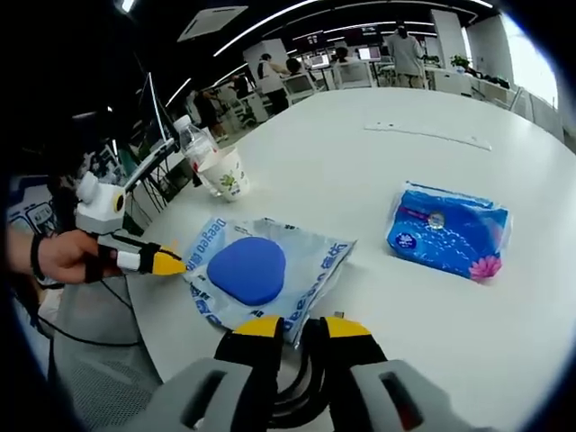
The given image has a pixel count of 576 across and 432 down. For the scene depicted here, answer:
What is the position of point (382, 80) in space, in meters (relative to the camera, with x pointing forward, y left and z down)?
(2.144, -1.368, -2.339)

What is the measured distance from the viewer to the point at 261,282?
0.165m

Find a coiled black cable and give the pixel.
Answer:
[301,387]

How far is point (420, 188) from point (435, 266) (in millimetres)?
112

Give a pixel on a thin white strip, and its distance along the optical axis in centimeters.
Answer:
[427, 136], 28.2 centimeters

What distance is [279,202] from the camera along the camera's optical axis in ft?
0.916

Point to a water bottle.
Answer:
[193,144]

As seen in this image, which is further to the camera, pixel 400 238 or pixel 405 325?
pixel 400 238

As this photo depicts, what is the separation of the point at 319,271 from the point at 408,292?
0.265ft

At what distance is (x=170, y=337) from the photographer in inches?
6.93

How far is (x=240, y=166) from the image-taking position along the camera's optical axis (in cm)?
30.0

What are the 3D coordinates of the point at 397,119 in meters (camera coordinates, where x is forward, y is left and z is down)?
(0.365, -0.247, -0.264)

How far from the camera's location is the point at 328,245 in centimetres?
16.4

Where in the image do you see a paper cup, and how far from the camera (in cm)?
[225, 173], 27.9 cm

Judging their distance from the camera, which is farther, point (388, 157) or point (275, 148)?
point (275, 148)

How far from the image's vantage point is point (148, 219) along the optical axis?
1.286 m

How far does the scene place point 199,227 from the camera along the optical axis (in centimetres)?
31.3

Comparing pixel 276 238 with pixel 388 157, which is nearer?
pixel 276 238

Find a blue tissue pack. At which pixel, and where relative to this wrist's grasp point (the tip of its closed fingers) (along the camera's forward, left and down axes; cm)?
(449, 235), offset (1.8, -14.2, -4.6)

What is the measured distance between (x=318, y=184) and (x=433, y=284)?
0.207 meters

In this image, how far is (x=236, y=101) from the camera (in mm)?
3299

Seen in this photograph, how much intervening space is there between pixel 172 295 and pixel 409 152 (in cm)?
43.8
